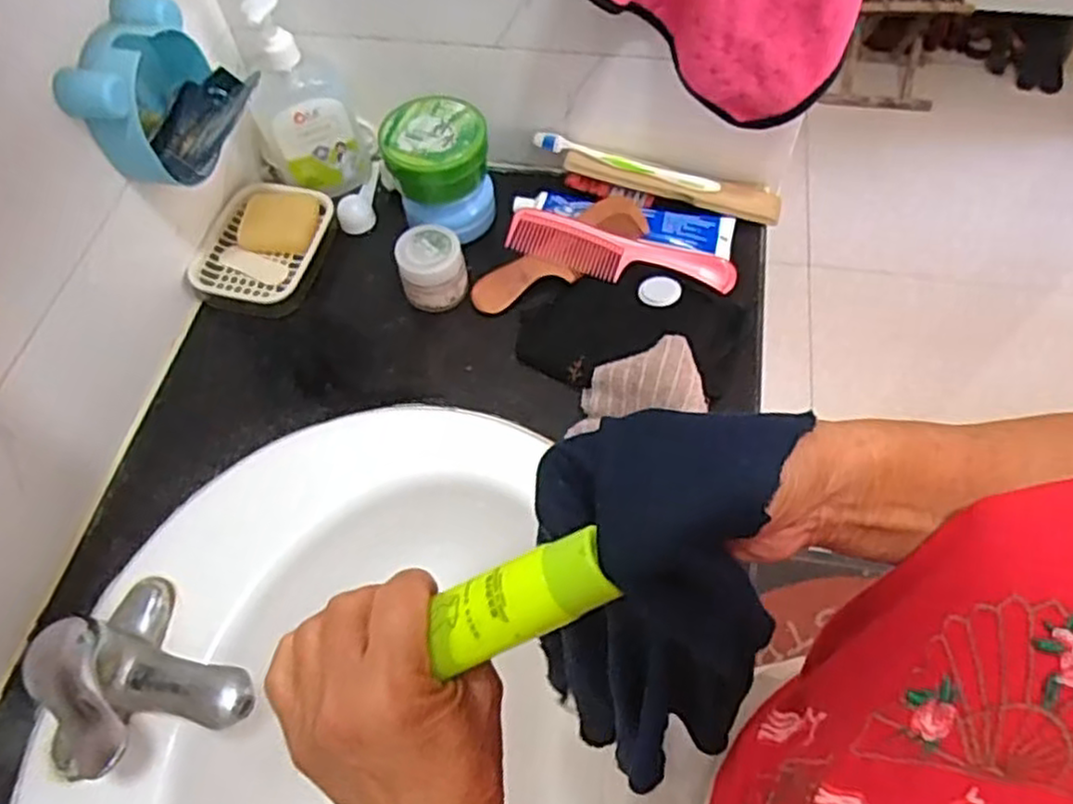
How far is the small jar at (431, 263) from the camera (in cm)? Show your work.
Edge pixels: (431, 224), (431, 313)
Real span: about 7.9 cm
Span in pixels = 313 - 224 = 89 px
Focal length: about 740 px
Distance = focal length * real span / span in pixels = 740 * 7.9 / 89 = 65.7 cm
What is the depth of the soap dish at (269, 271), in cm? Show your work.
Edge pixels: (296, 187), (232, 301)
Real span: about 12.4 cm
Span in pixels = sqrt((296 - 232)^2 + (301 - 187)^2) = 131 px
Distance = focal length * real span / span in pixels = 740 * 12.4 / 131 = 70.0 cm
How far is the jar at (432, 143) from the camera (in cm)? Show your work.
Edge pixels: (378, 149), (487, 149)
Real span: about 9.9 cm
Span in pixels = 487 - 378 = 109 px
Distance = focal length * real span / span in pixels = 740 * 9.9 / 109 = 67.2 cm
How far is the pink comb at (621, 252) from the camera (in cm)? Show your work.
Edge pixels: (509, 229), (733, 288)
Real span: about 21.1 cm
Span in pixels = sqrt((733 - 509)^2 + (288 - 229)^2) = 232 px
Distance = focal length * real span / span in pixels = 740 * 21.1 / 232 = 67.3 cm
